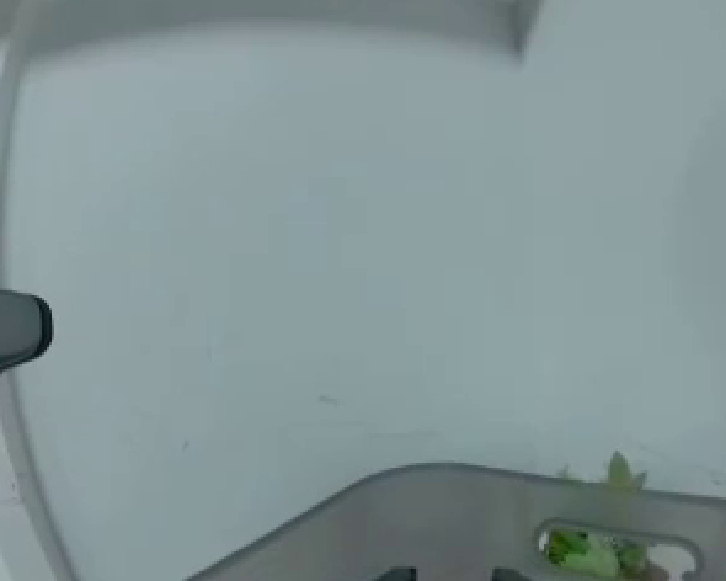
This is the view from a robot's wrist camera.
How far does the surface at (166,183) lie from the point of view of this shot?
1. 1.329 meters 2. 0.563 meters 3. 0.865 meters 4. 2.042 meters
2
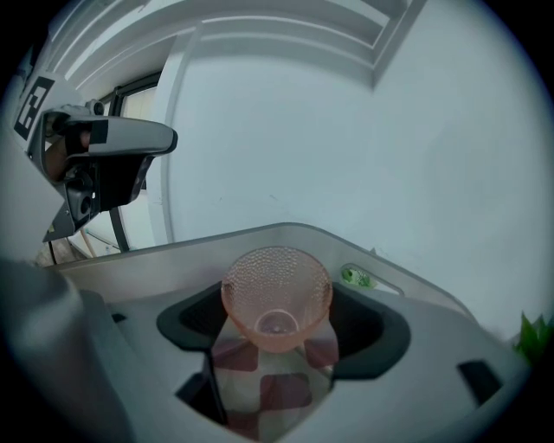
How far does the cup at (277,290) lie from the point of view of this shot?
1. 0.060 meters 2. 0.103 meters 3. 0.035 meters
2
